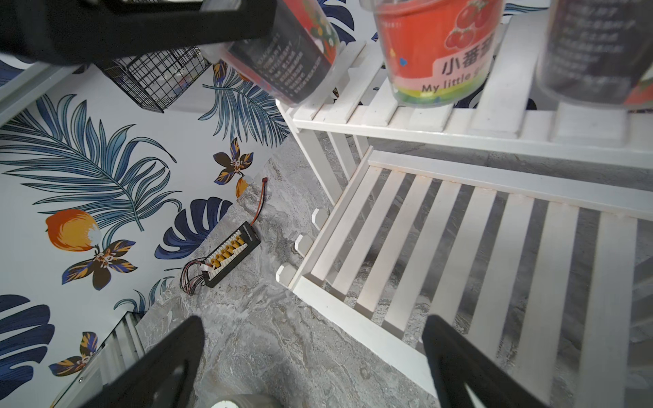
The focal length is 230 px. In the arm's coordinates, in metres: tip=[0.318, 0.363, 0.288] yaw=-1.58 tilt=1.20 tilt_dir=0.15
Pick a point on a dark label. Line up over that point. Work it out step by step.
Dark label: at (282, 60)
Spot straight below the gripper: (398, 382)
Error right in the picture ≈ 0.001 m
Error up in the picture ≈ 0.117 m
Picture right, in the arm's axes = (cos(yaw), sin(yaw)) = (cos(-1.58), sin(-1.58)) = (-0.009, -1.000)
Picture up, in the arm's axes = (-sin(yaw), cos(yaw)) = (1.000, -0.009)
Move = error right * picture right + error up * picture up = 0.001 * (-0.009, -1.000) + 0.117 * (1.000, -0.009) = (0.117, -0.002) m
Goal = tip + move = (0.318, 0.363) + (0.117, -0.002) = (0.435, 0.361) m
Length of the move = sqrt(0.117^2 + (-0.002)^2) = 0.117 m
Lined up to begin with (within 0.02 m)? 0.117 >= 0.02, so no
